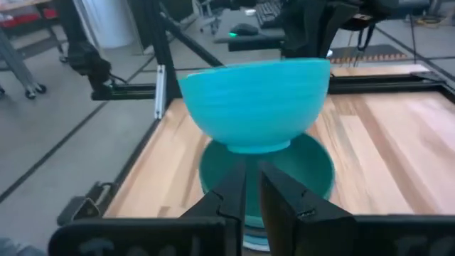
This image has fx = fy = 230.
Right now, the cyan-blue bowl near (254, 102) is 6.7 cm from the gripper tips.
